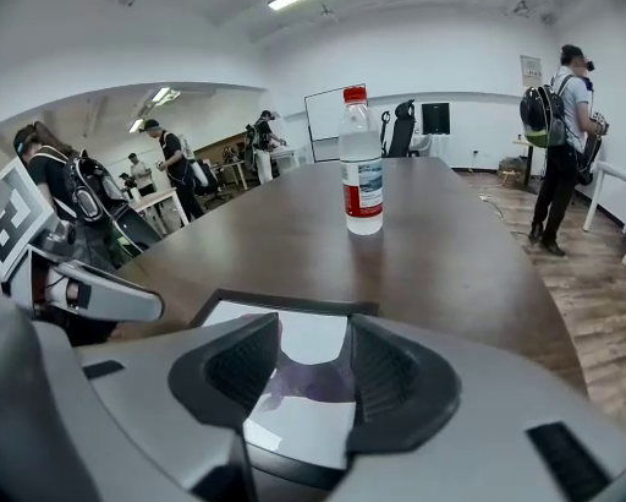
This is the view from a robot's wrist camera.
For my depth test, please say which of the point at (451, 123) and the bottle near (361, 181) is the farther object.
The point at (451, 123) is the farther one.
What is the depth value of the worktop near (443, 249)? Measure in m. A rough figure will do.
0.23 m from the camera.
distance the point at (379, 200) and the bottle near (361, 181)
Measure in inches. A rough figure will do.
About 2 in, straight-line.
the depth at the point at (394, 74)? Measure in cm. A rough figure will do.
Looks like 209 cm.
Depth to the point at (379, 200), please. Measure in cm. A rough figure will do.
Looks like 27 cm.
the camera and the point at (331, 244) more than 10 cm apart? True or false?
true
